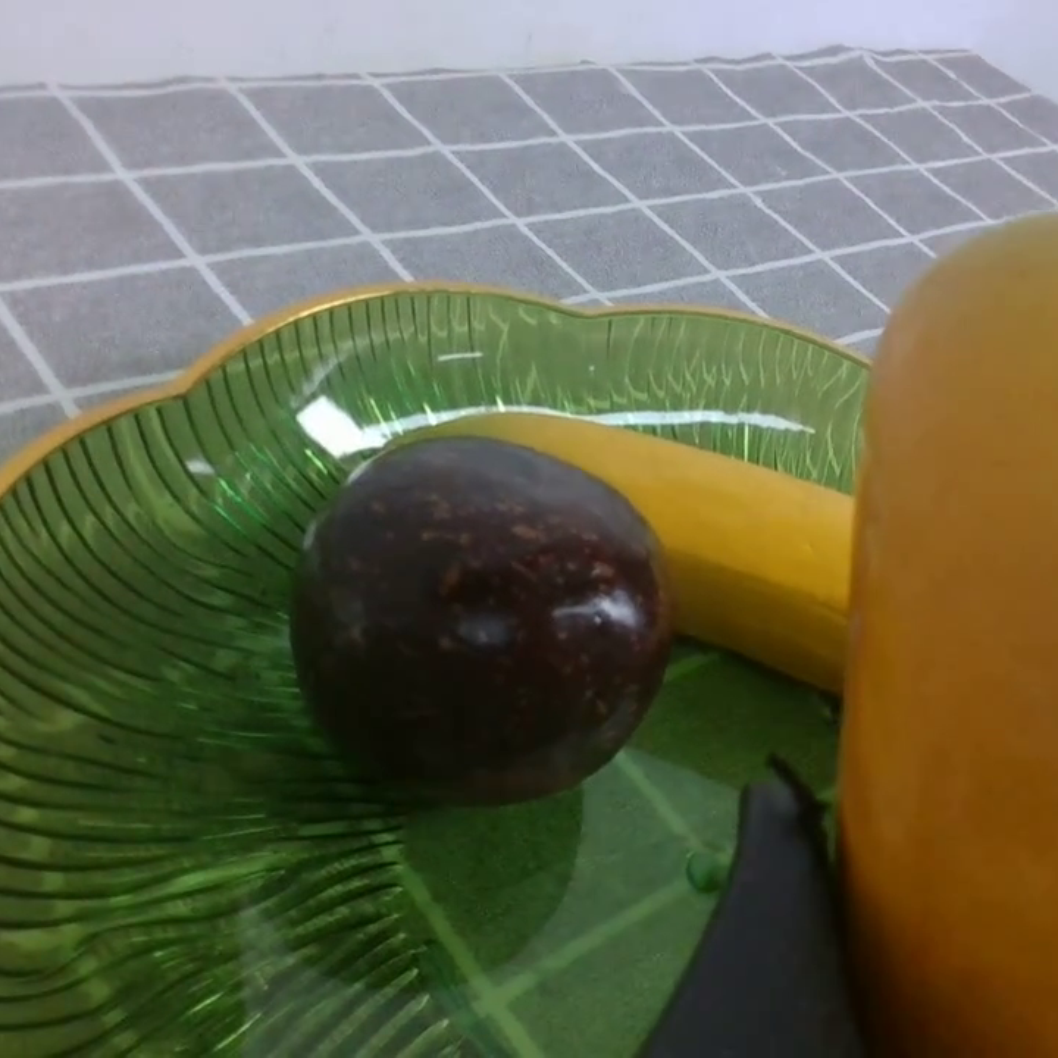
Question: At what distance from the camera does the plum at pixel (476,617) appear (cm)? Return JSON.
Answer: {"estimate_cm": 19.4}

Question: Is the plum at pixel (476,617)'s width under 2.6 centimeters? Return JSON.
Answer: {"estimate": false}

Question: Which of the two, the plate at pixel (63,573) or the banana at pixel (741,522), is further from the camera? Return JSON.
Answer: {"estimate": "banana"}

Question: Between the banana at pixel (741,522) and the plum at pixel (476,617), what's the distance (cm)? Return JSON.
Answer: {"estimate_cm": 8.1}

